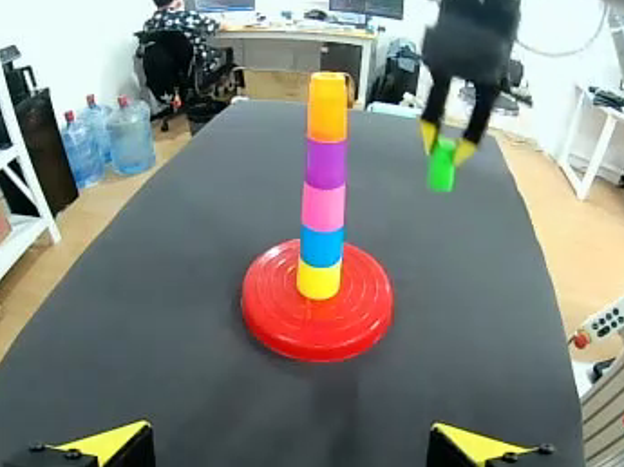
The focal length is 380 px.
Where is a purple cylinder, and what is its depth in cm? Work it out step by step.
Pixel: (326, 156)
Endpoints: (324, 189), (327, 143)
Size in the image = √((327 − 324)² + (189 − 143)²) = 46 px
Actual size ≈ 3.9 cm
Distance from the camera = focal length × actual size / size in the image = 380 × 3.9 / 46 = 32.2 cm
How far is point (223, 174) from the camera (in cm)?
64.9
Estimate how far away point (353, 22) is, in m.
2.350
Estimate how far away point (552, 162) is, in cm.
240.1
